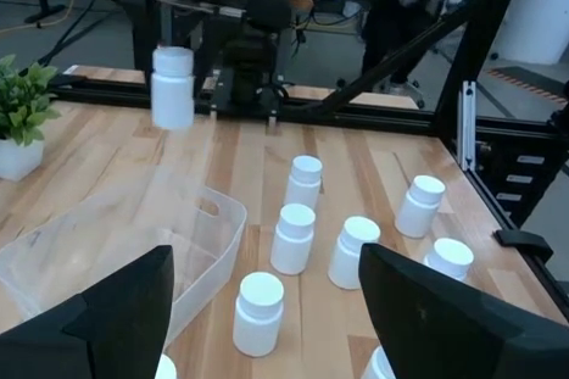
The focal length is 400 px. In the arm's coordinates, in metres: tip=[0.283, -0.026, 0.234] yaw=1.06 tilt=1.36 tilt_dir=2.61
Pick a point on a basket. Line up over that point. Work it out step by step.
Basket: at (106, 257)
Where the gripper would land: below the picture
Offset right in the picture ≈ -0.132 m
Offset up in the picture ≈ 0.242 m
Picture right, in the arm's axes = (cos(yaw), sin(yaw)) = (cos(1.06), sin(1.06)) = (0.489, 0.872)
Picture up, in the arm's axes = (-sin(yaw), cos(yaw)) = (-0.872, 0.489)
Move = offset right × picture right + offset up × picture up = -0.132 × (0.489, 0.872) + 0.242 × (-0.872, 0.489) = (-0.276, 0.003) m
Target = tip + move = (0.283, -0.026) + (-0.276, 0.003) = (0.007, -0.023) m
Length of the move = √((-0.276)² + 0.003²) = 0.276 m
Lined up before the move (within 0.02 m)? 0.276 ≥ 0.02, so no
